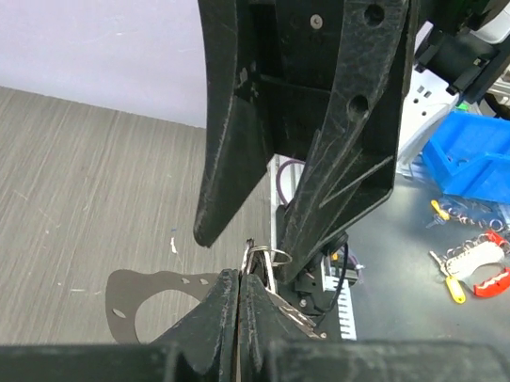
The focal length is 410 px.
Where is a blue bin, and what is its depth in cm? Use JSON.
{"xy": [495, 160], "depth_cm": 75.3}
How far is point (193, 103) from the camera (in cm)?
78.0
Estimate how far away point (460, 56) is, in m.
0.458
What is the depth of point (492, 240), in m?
0.781
